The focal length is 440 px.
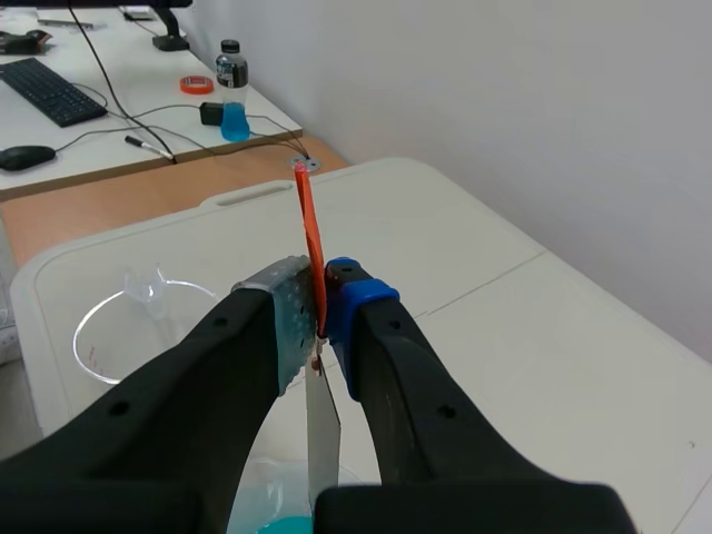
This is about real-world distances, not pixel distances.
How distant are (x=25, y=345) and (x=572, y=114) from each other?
2.222ft

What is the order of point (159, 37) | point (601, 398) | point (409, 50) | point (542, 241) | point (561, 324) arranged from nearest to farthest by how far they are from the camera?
1. point (601, 398)
2. point (561, 324)
3. point (542, 241)
4. point (409, 50)
5. point (159, 37)

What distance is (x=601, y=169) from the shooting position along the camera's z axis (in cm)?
58.8

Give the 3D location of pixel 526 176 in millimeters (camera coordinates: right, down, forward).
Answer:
(258, -139, 683)

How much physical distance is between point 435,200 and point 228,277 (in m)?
0.30

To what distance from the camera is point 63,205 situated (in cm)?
81.5

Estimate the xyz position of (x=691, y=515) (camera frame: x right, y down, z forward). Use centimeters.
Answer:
(25.3, 19.4, 33.1)

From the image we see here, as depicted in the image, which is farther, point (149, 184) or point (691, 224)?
point (149, 184)

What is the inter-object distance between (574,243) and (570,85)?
22.6cm

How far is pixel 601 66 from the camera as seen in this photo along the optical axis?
0.55 metres

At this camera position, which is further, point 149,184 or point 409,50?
point 149,184

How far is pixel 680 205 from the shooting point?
0.53m

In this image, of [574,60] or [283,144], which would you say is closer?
[574,60]

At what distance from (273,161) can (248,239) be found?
0.58 metres

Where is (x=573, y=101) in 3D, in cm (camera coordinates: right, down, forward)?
(28.7, -22.2, 58.7)

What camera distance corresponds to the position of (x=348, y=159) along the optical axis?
3.456 feet

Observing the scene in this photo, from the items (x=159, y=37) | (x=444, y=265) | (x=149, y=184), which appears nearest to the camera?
(x=444, y=265)

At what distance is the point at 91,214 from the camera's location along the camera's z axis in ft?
2.65

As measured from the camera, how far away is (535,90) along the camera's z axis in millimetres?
624

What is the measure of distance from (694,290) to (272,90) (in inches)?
43.11

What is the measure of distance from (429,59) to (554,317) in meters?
0.51

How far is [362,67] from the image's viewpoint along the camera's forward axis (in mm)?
898

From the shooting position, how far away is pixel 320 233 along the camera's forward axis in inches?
20.97
